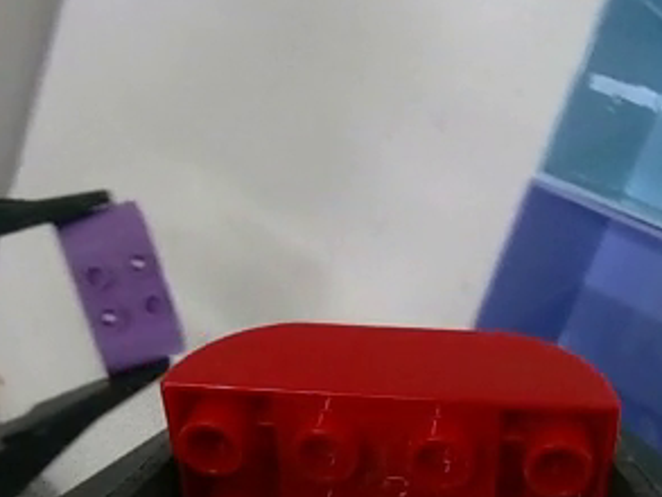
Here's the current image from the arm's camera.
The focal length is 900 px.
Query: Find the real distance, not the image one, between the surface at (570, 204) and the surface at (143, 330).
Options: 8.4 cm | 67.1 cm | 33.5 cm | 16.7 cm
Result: 16.7 cm
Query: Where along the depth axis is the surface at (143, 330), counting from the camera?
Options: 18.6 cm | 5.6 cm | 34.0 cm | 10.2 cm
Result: 34.0 cm
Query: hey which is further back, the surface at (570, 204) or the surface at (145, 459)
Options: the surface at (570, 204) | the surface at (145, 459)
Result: the surface at (570, 204)
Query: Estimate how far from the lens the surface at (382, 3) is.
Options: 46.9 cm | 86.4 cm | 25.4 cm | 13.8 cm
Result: 46.9 cm
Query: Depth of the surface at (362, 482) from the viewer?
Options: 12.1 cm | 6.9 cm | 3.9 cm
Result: 12.1 cm
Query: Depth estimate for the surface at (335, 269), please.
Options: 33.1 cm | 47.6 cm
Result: 47.6 cm
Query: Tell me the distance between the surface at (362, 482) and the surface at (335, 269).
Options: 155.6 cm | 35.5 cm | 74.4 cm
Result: 35.5 cm
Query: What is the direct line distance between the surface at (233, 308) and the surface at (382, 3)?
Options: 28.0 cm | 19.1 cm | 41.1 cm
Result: 19.1 cm
